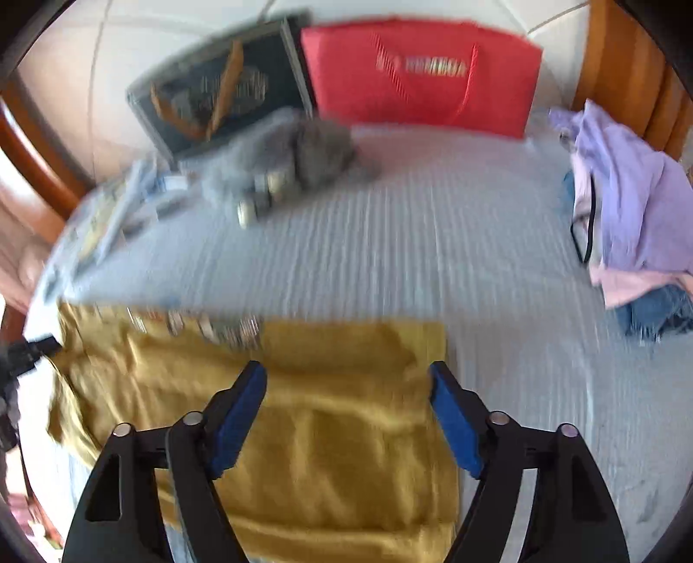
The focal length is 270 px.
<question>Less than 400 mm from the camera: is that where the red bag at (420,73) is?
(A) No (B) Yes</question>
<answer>B</answer>
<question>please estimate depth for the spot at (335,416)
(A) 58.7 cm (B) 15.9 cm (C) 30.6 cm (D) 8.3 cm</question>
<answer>B</answer>
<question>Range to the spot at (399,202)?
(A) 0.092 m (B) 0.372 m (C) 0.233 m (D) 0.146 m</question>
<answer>C</answer>
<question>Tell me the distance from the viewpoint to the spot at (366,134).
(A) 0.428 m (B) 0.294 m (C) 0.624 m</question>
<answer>B</answer>
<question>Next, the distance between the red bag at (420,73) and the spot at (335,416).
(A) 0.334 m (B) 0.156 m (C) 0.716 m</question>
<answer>A</answer>
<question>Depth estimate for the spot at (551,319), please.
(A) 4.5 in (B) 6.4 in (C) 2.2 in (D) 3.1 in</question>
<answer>B</answer>
